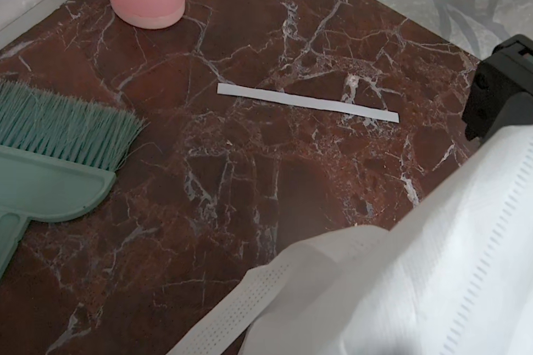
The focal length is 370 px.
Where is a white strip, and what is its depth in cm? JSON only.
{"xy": [302, 101], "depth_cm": 44.9}
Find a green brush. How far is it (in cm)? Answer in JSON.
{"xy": [46, 154], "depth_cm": 33.0}
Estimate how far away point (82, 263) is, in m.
0.307
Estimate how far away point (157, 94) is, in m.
0.399
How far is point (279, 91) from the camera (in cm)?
44.6
